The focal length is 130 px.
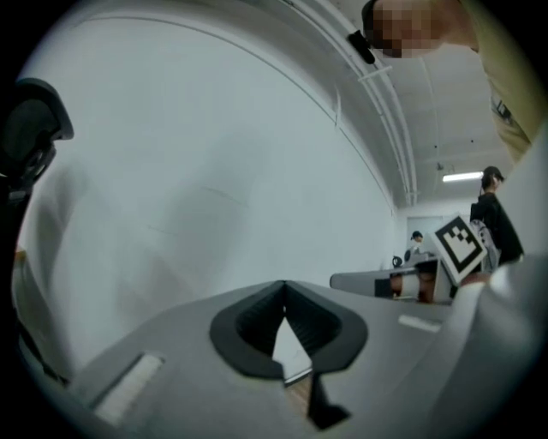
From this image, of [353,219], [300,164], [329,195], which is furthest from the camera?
[353,219]

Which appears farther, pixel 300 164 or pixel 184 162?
pixel 300 164

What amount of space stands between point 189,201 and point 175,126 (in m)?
0.282

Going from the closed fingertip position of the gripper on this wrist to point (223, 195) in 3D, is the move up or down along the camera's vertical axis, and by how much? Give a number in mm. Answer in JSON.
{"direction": "up", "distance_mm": 140}

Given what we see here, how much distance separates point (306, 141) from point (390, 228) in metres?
2.545

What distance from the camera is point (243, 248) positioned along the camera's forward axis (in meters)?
0.468

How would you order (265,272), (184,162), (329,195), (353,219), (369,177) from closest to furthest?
1. (184,162)
2. (265,272)
3. (329,195)
4. (353,219)
5. (369,177)

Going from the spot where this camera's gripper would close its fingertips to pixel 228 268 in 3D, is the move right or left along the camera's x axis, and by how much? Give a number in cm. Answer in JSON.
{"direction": "left", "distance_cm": 18.5}

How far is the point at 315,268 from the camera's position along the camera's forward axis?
0.706 meters

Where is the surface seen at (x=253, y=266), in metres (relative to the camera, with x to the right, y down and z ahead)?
(-0.094, 0.185, 0.488)

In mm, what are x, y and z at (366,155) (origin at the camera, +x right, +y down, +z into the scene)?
(1124, -813, 1357)

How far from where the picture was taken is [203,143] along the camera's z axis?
38.5 cm

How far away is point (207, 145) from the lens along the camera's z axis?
15.53 inches

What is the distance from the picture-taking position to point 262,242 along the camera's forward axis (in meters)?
0.516

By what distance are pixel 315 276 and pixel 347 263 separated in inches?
16.83

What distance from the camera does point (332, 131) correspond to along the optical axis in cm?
90.4

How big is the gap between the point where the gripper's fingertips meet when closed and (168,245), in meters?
0.403

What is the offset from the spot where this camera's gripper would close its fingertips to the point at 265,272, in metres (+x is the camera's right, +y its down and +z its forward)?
(-0.061, 0.168, 0.406)

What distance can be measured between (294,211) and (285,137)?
39.0cm

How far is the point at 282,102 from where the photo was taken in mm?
603

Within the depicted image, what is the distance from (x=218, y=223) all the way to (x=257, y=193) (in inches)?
7.53

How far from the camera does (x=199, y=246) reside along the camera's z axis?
380mm

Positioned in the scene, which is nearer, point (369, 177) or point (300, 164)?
point (300, 164)

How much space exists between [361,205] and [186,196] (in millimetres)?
1372

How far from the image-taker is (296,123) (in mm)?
662

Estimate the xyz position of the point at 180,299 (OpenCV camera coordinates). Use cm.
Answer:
(-32.0, 26.4, 32.5)

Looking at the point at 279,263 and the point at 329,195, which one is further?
the point at 329,195
